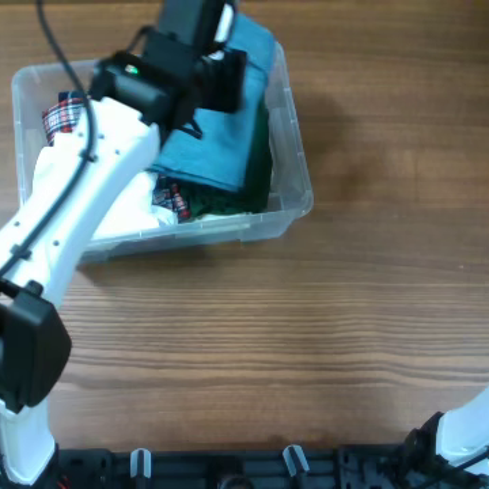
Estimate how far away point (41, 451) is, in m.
0.66
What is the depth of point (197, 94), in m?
0.57
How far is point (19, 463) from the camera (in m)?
0.62
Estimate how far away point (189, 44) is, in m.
0.56
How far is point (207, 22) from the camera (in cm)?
56.8
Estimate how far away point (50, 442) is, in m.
0.67
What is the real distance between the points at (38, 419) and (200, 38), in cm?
39.5
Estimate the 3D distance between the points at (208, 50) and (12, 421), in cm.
38.2
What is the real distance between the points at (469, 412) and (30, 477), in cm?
46.3
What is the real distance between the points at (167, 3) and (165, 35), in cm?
2.8
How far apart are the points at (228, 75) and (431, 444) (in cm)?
46.9
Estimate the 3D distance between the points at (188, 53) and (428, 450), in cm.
50.3
